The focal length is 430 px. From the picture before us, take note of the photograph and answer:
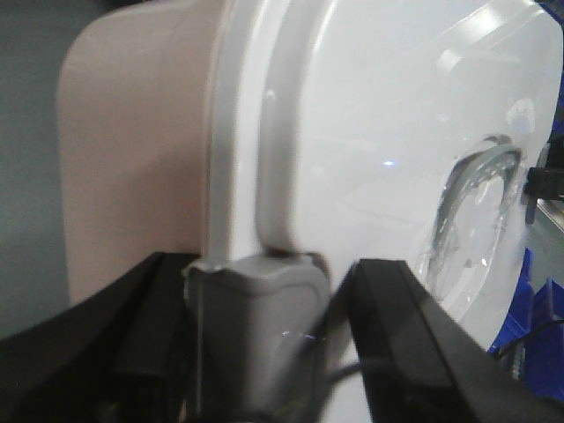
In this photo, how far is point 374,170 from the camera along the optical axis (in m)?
0.118

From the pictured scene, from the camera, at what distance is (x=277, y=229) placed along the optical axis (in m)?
0.097

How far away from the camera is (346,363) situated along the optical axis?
123 millimetres

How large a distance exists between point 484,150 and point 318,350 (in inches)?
5.02

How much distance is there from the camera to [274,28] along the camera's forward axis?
89 mm

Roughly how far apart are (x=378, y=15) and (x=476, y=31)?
65 mm

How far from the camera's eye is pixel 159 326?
85mm

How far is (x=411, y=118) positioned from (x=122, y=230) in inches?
3.67

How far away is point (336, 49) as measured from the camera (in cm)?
9.4

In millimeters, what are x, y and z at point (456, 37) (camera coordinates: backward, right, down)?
(-139, 59, -49)

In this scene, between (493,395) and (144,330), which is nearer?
(493,395)

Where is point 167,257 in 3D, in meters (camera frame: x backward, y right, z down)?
(-0.105, -0.025, 0.016)

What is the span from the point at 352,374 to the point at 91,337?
0.092 metres

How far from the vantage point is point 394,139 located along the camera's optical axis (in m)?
0.125

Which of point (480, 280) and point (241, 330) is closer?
point (241, 330)

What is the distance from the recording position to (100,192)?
0.133m

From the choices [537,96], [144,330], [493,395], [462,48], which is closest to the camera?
[493,395]
